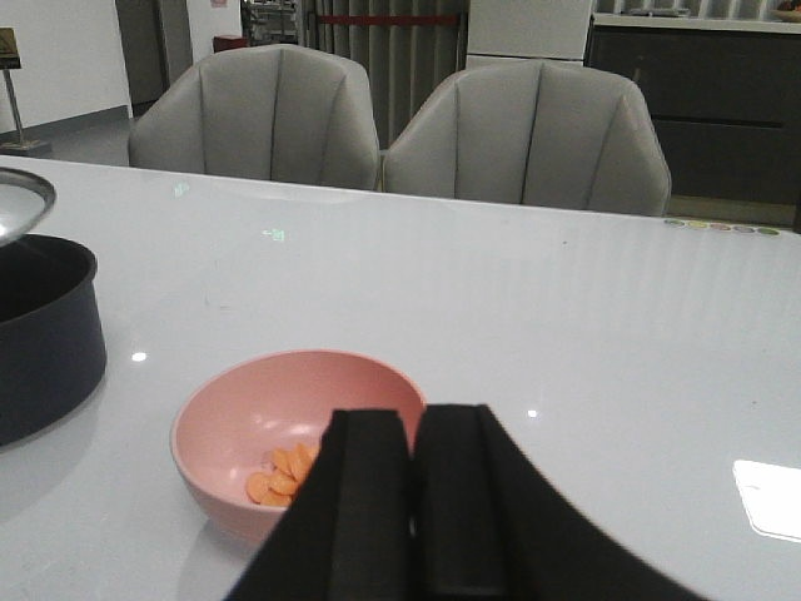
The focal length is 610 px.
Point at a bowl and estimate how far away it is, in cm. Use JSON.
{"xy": [270, 401], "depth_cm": 40.1}
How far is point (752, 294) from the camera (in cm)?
62.2
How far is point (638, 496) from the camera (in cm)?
36.6
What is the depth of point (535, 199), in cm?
113.9
